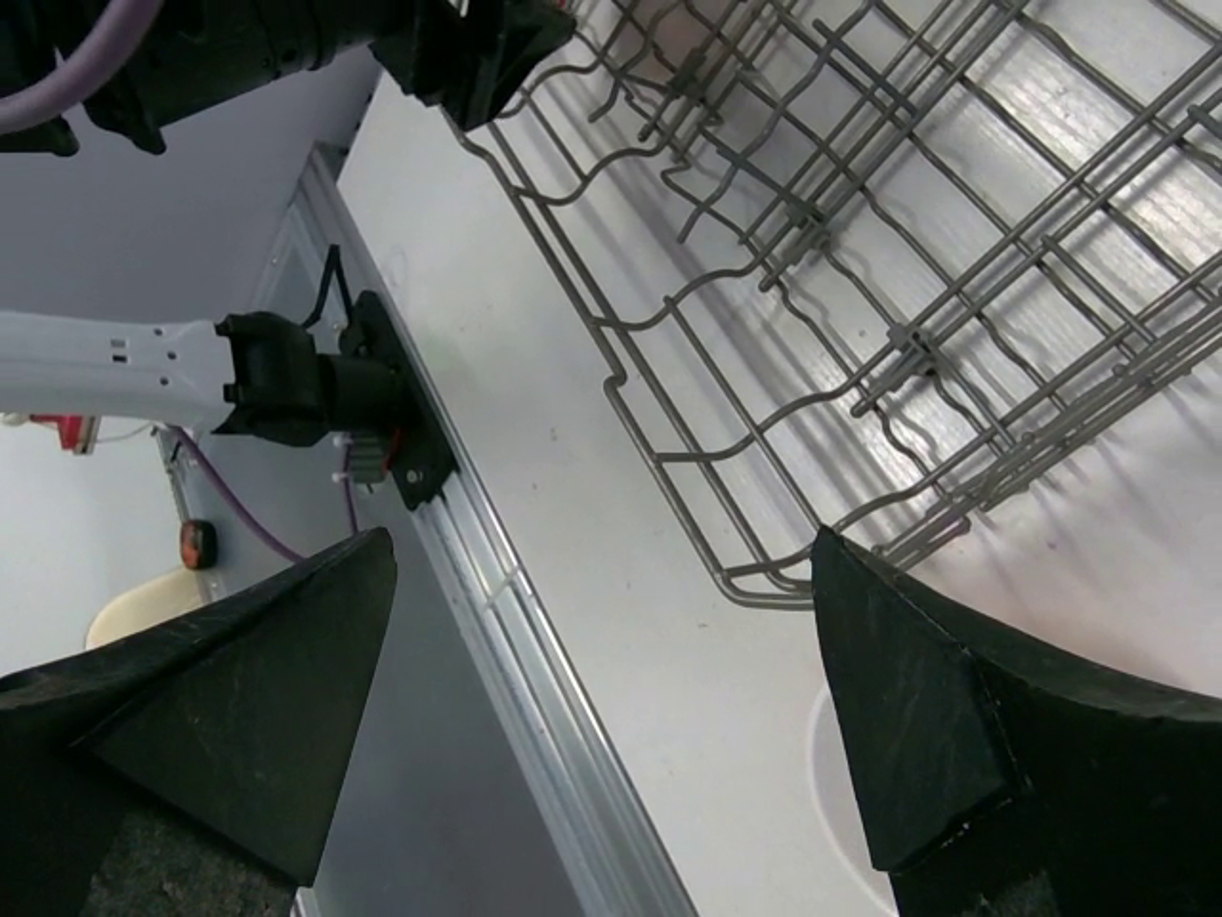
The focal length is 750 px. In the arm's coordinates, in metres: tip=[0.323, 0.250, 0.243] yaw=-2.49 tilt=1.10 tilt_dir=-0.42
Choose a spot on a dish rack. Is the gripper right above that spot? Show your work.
Dish rack: at (881, 249)
Going straight down, the gripper lands at: (988, 508)
Error right in the image: about -0.045 m
Error up in the image: about 0.117 m
Image right, in the arm's axes = (cos(yaw), sin(yaw)) = (cos(-2.49), sin(-2.49)) = (-0.795, -0.606)
Image up, in the arm's axes = (-sin(yaw), cos(yaw)) = (0.606, -0.795)
Move = error right * image right + error up * image up = -0.045 * (-0.795, -0.606) + 0.117 * (0.606, -0.795) = (0.107, -0.066) m
Goal = tip + move = (0.323, 0.250) + (0.107, -0.066) = (0.430, 0.184) m
Length of the move = sqrt(0.107^2 + (-0.066)^2) = 0.126 m
Lined up (within 0.02 m)? 0.126 >= 0.02, so no
